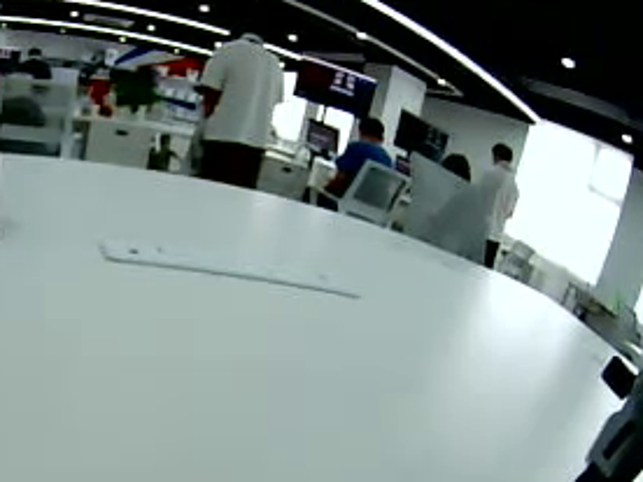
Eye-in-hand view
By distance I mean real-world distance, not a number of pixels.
What's the as-the-crow-flies distance from the point at <5, 164> to the point at <166, 136>? A rough figure will do.
2.8 m
what depth is the point at <320, 54> at
A rough figure will do.
7.6 m
What depth would a depth sensor at the camera report for the point at <383, 254>? A rough figure will do.
0.9 m
Given 0.2 m, is the point at <54, 285> nearer the camera than that?
Nope
Which one is more in the foreground, the point at <166, 136> or the point at <182, 64>?
The point at <166, 136>
What's the range from the camera to the point at <5, 164>? A rough figure will do.
0.7 m
